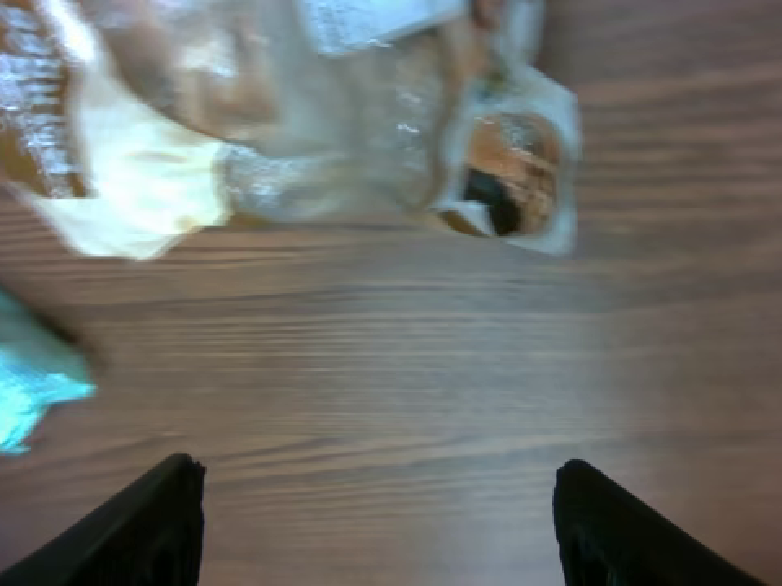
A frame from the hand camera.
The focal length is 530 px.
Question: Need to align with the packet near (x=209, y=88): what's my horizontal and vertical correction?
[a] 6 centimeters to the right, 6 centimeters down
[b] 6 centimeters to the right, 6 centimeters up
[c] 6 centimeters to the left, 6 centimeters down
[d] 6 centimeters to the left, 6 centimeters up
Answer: [d]

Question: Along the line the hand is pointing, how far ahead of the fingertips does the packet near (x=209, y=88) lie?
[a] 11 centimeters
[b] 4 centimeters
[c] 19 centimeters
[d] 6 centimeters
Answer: [a]

